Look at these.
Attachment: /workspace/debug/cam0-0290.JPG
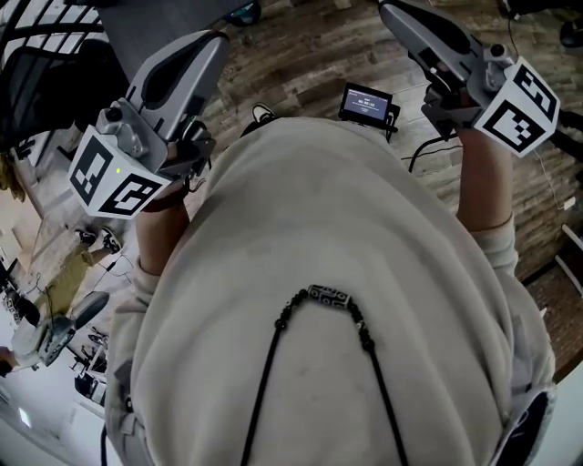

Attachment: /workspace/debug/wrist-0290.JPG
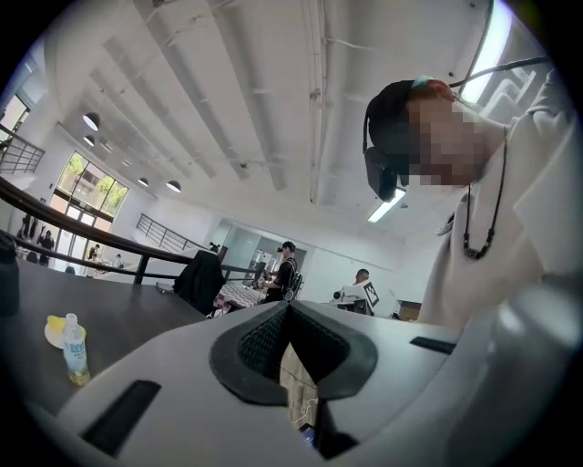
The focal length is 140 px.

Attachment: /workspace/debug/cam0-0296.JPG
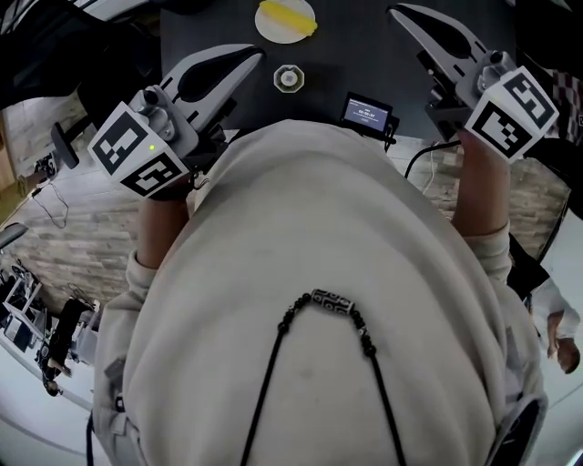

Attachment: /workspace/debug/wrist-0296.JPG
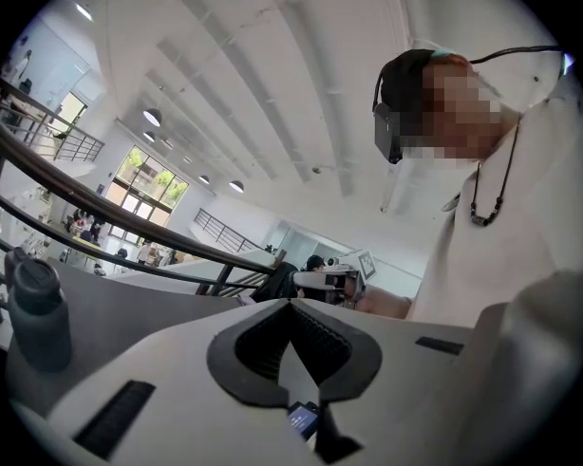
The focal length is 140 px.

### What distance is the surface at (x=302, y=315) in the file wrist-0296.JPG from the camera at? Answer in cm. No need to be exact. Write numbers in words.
nine centimetres

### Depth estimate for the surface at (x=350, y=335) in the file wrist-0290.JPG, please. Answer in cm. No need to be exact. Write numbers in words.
six centimetres

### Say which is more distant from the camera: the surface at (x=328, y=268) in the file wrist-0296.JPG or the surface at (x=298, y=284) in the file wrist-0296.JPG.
the surface at (x=328, y=268) in the file wrist-0296.JPG

